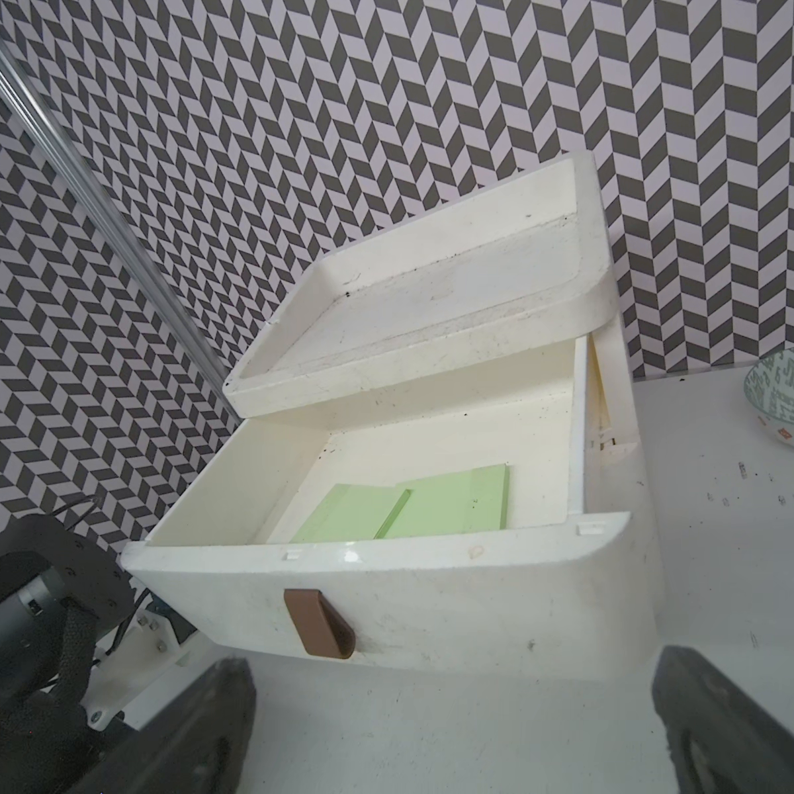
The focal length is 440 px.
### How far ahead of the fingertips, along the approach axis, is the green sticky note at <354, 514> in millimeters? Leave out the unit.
171

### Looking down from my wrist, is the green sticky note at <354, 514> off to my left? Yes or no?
yes

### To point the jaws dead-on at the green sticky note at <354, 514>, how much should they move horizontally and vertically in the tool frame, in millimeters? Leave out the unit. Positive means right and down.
-46, 100

